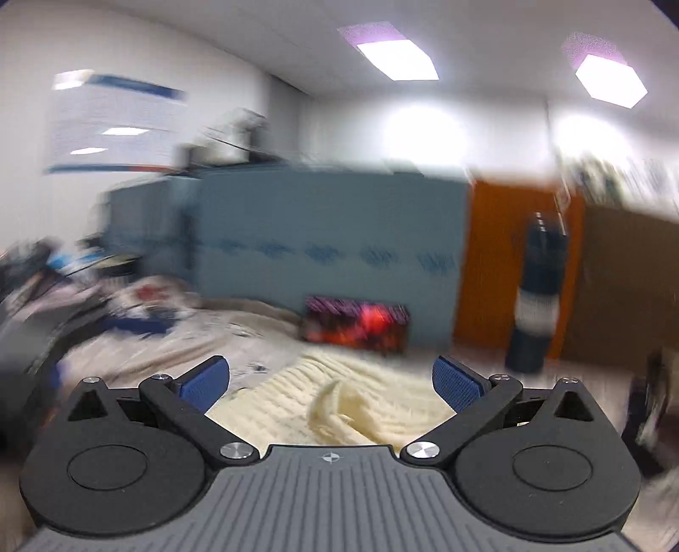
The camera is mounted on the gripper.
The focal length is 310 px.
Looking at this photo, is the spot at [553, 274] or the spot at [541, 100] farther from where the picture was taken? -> spot at [541, 100]
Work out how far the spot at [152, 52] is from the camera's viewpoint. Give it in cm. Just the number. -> 184.1
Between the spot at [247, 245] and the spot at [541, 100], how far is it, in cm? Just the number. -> 408.9
